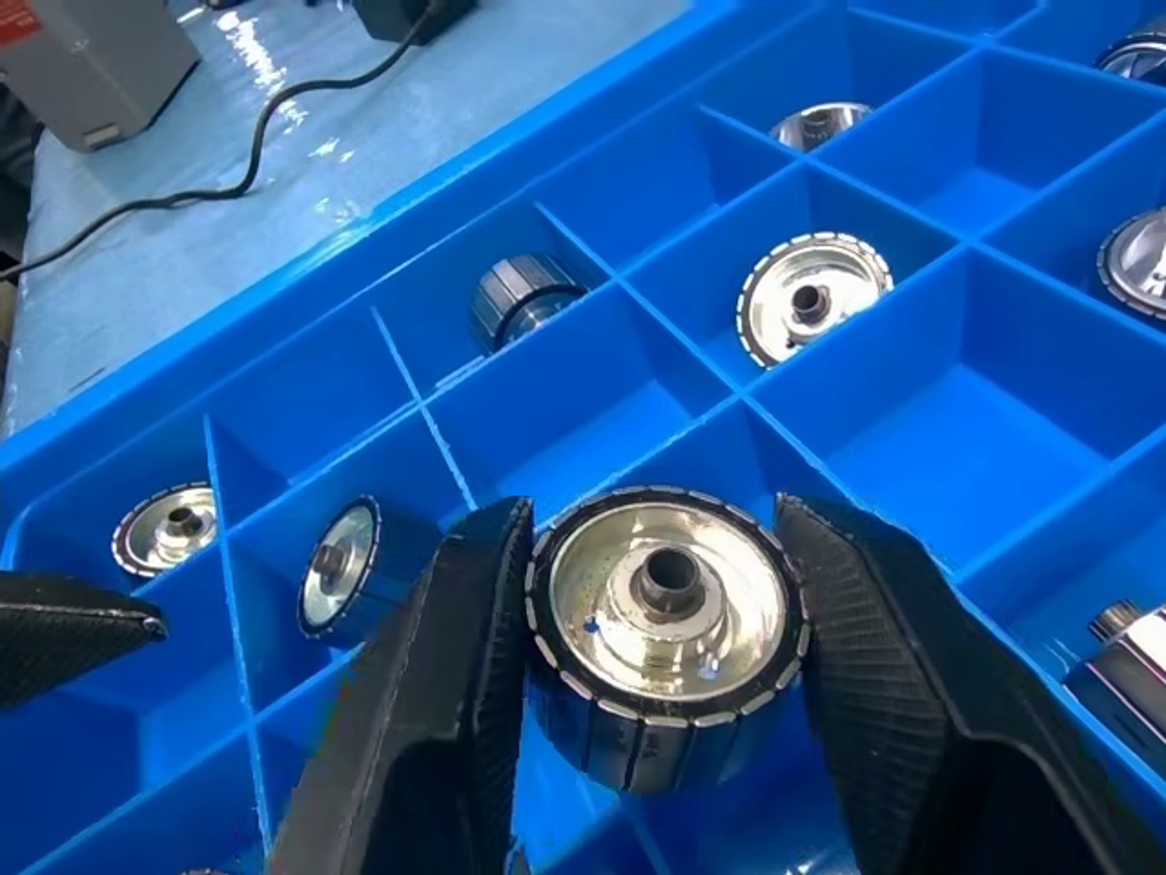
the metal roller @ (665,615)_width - 0.03 m
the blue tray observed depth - 0.16 m
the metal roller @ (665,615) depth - 0.08 m
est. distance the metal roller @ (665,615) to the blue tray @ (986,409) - 0.12 m
